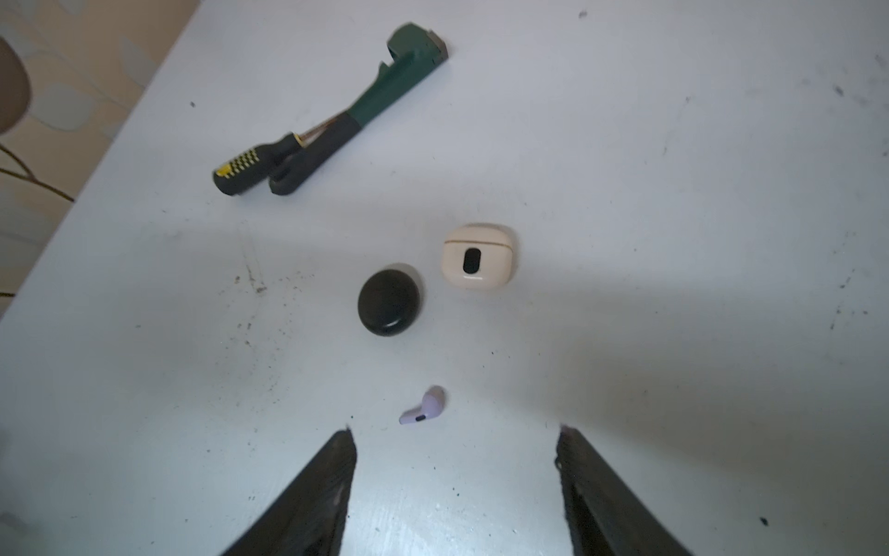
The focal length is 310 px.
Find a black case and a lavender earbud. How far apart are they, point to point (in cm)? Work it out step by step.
Black case: pixel (389, 300), depth ≈ 23.6 cm
Lavender earbud: pixel (422, 407), depth ≈ 21.6 cm
Difference across the image ≈ 7.3 cm
Depth difference = 23.6 - 21.6 = 2.0 cm
Straight-line distance = sqrt(difference across the image^2 + depth difference^2) = sqrt(7.3^2 + 2.0^2) = 7.6 cm
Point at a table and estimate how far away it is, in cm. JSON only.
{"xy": [674, 192], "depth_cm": 23.4}
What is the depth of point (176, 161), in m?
0.380
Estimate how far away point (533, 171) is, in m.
0.266
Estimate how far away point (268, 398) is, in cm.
25.2
